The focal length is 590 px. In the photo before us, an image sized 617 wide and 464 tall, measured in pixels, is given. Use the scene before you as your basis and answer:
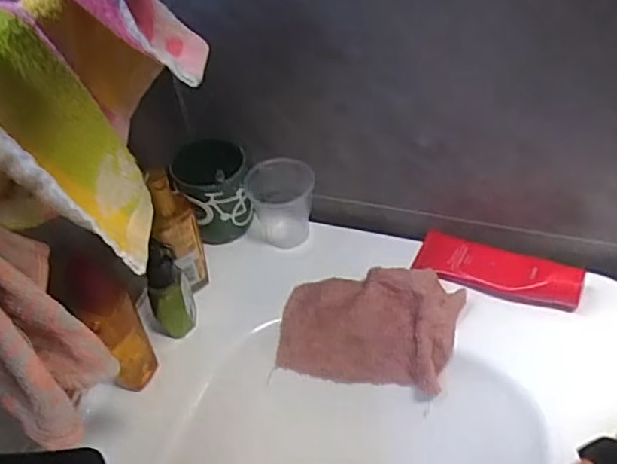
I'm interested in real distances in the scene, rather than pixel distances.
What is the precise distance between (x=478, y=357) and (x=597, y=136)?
0.23 meters

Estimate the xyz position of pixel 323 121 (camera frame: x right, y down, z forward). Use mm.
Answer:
(15, -110, 592)

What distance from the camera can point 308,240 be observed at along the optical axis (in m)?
0.67

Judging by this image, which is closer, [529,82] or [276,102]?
[529,82]

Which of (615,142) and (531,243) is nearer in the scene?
(615,142)

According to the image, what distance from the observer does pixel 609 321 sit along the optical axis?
1.901 ft

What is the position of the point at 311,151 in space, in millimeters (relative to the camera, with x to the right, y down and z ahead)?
(3, -85, 632)

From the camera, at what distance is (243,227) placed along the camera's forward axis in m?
0.66

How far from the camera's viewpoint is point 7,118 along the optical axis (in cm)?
33.8

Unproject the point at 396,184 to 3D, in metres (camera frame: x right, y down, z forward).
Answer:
(0.093, -0.050, 0.629)

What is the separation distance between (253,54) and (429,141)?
0.606 ft

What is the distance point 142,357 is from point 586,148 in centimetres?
44.5

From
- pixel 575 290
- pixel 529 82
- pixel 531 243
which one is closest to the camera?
pixel 529 82

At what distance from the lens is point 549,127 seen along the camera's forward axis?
51.7 centimetres

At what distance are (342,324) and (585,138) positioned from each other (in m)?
0.28

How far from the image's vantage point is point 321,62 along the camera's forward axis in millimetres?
544

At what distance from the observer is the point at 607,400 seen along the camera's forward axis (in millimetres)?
550

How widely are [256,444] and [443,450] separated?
7.31 inches

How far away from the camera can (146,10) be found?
1.287 ft

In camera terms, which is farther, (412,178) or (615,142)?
(412,178)

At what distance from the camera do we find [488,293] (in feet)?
1.96

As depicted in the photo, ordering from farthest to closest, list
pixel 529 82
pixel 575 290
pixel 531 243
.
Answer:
pixel 531 243 > pixel 575 290 > pixel 529 82

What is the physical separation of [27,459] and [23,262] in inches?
4.77
